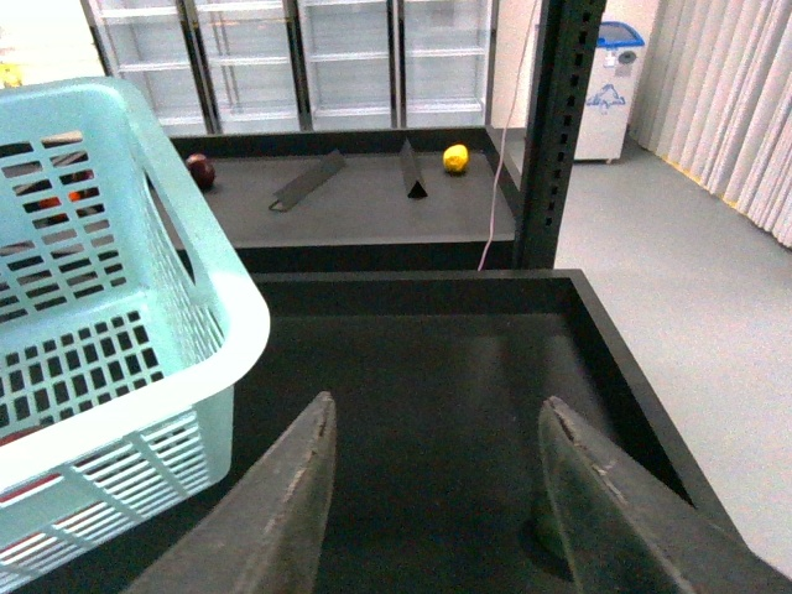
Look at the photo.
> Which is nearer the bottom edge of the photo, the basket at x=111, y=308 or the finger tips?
the finger tips
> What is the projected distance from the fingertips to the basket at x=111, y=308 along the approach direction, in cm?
about 28.6 cm
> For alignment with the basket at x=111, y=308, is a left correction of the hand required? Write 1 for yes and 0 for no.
1
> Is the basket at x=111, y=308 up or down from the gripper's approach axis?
down
